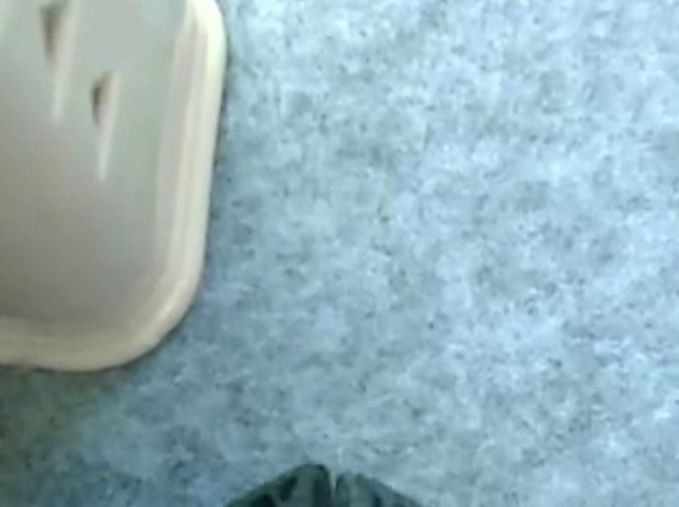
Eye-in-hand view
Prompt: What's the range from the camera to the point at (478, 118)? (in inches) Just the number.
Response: 6.5

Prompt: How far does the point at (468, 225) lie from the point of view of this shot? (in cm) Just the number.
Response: 15.9

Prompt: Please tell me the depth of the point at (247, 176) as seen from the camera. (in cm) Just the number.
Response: 16.3

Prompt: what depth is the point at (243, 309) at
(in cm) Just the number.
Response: 15.6

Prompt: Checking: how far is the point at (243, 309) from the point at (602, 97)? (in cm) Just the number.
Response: 7.1

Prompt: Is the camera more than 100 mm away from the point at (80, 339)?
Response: Yes

